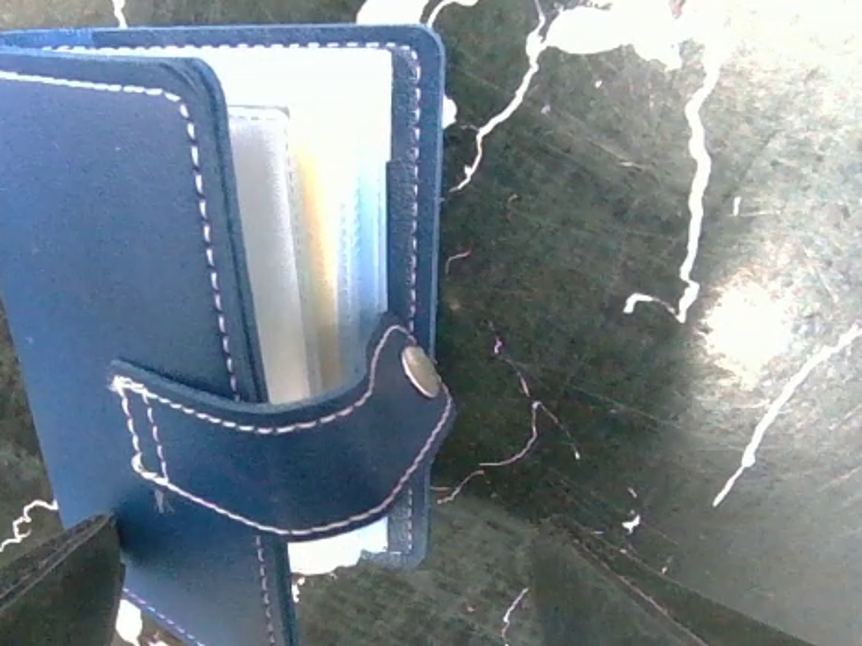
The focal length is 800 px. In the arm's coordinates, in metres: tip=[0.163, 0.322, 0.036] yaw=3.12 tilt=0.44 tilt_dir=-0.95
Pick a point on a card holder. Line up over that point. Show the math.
Card holder: pixel (187, 331)
Going straight down, the gripper lands at: (291, 523)
Gap right in the image ≈ -0.006 m
Gap up in the image ≈ 0.048 m
Image right, in the arm's axes = (cos(yaw), sin(yaw)) = (cos(3.12), sin(3.12)) = (-1.000, 0.022)
Image up, in the arm's axes = (-sin(yaw), cos(yaw)) = (-0.022, -1.000)
Move = gap right × image right + gap up × image up = -0.006 × (-1.000, 0.022) + 0.048 × (-0.022, -1.000) = (0.005, -0.048) m
Goal = tip + move = (0.163, 0.322) + (0.005, -0.048) = (0.168, 0.274) m
Distance to move = √(0.005² + (-0.048)²) = 0.048 m
Lined up before moving (within 0.02 m)? 0.048 ≥ 0.02, so no
